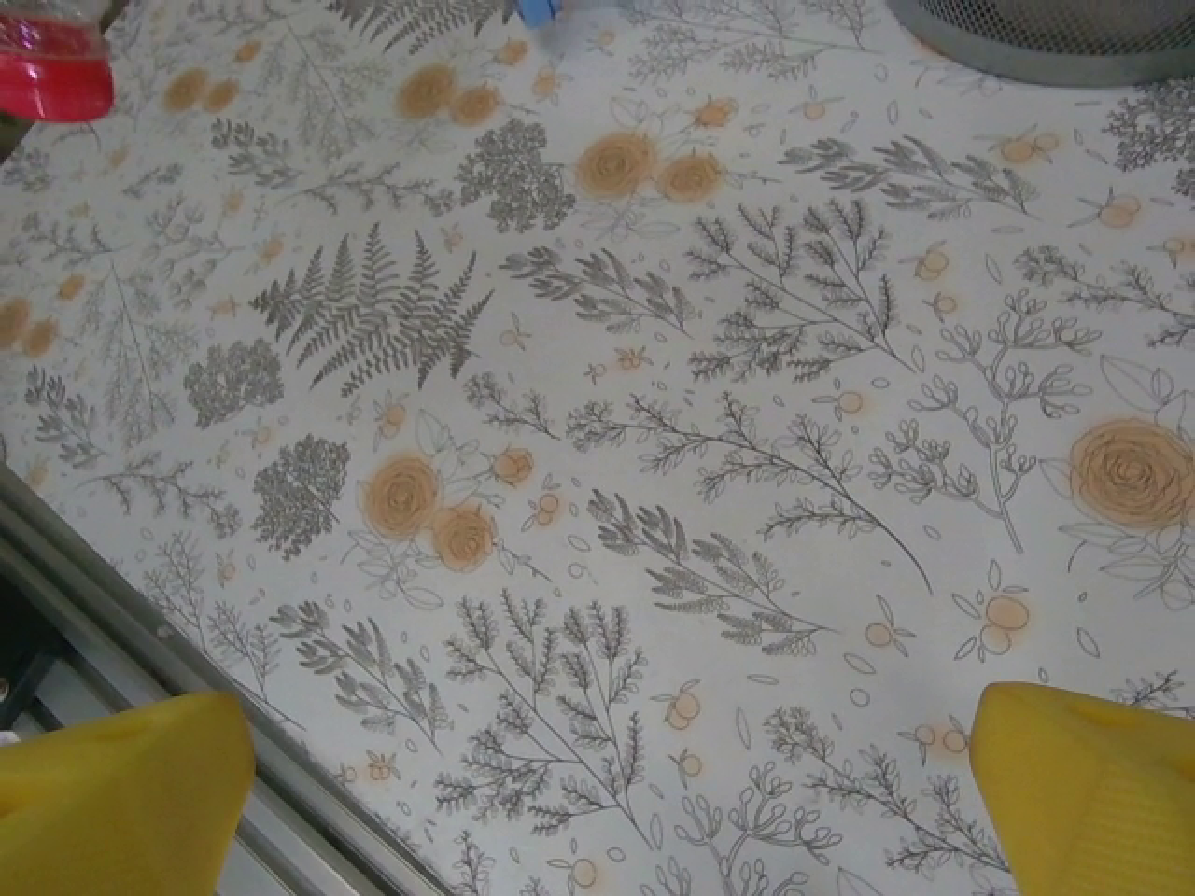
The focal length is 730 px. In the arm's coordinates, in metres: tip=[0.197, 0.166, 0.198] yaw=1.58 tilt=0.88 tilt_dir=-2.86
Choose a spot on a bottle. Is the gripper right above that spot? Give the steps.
Bottle: at (56, 73)
Spot straight below the gripper: (775, 740)
Offset right in the image ≈ -0.160 m
Offset up in the image ≈ 0.176 m
Image right, in the arm's axes = (cos(yaw), sin(yaw)) = (cos(1.58), sin(1.58)) = (-0.009, 1.000)
Image up, in the arm's axes = (-sin(yaw), cos(yaw)) = (-1.000, -0.009)
Move = offset right · image right + offset up · image up = -0.160 · (-0.009, 1.000) + 0.176 · (-1.000, -0.009) = (-0.175, -0.162) m
Goal = tip + move = (0.197, 0.166) + (-0.175, -0.162) = (0.022, 0.004) m
Length of the move = √((-0.175)² + (-0.162)²) = 0.238 m
Lined up (within 0.02 m)? 0.238 ≥ 0.02, so no
